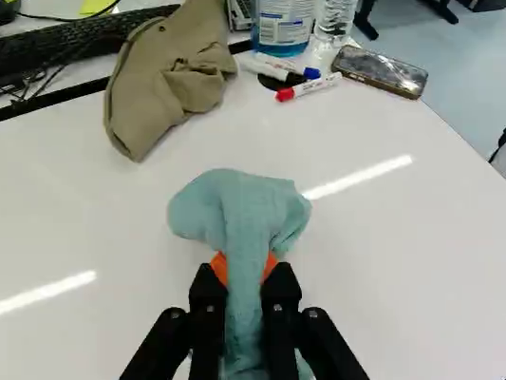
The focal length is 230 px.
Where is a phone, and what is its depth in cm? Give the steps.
Pixel: (386, 73)
Endpoints: (336, 56), (423, 86)
Apparent size = sqrt((423 - 336)^2 + (86 - 56)^2) = 92 px
Physical size ≈ 15.9 cm
Distance = focal length * physical size / apparent size = 230 * 15.9 / 92 = 39.8 cm
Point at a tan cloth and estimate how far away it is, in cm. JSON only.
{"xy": [167, 80], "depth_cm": 34.6}
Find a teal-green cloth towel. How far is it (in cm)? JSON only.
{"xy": [247, 216], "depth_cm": 13.3}
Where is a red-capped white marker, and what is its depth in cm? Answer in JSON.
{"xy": [293, 92], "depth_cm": 37.5}
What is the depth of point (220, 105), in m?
0.379
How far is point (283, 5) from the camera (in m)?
0.359
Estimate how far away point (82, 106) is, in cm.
38.2
